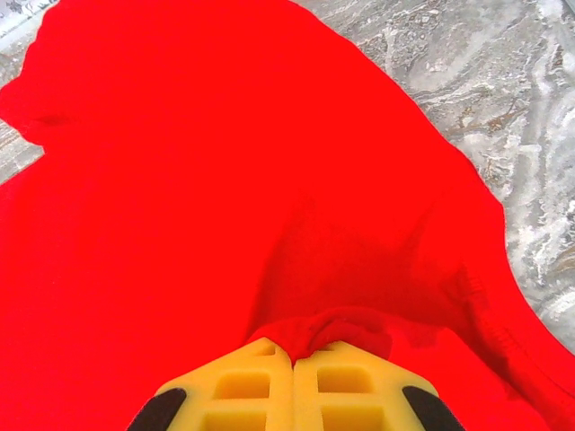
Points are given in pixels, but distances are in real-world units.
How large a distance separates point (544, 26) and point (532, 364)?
0.205 m

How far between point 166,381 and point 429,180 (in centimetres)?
22.4

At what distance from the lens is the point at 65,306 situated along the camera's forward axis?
10.37 inches

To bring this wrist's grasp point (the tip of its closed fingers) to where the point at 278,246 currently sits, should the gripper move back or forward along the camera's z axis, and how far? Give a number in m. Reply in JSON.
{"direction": "forward", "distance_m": 0.144}

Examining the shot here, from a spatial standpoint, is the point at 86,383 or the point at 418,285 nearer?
the point at 418,285

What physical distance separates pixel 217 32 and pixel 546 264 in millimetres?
267

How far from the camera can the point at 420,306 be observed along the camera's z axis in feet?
0.713

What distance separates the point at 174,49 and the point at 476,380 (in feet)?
0.967

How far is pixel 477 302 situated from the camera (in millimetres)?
207

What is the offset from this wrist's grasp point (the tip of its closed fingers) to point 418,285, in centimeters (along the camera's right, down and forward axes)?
(8.0, 0.8, 12.5)

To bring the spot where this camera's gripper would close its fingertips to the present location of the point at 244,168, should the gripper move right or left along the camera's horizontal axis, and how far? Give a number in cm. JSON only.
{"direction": "left", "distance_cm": 3.2}

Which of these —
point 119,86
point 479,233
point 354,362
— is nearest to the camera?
point 354,362

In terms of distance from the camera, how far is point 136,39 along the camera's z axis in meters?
0.265

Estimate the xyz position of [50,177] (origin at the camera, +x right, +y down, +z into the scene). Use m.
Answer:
(-0.188, -0.030, 0.274)

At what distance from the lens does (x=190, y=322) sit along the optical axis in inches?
9.66

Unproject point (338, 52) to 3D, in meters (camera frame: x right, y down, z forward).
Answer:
(0.034, -0.111, 0.238)

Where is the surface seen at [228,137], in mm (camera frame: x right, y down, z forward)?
(-43, -56, 250)

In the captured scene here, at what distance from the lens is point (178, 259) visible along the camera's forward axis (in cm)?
25.0

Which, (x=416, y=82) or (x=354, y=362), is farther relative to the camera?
(x=416, y=82)

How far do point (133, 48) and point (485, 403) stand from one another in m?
0.334

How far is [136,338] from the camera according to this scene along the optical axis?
0.827ft

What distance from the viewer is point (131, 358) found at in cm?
25.2

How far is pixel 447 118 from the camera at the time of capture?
226 millimetres

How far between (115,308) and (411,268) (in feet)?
0.691

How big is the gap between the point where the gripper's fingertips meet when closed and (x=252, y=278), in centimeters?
14.7

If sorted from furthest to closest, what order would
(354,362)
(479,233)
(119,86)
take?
(119,86)
(479,233)
(354,362)

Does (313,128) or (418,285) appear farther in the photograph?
(313,128)
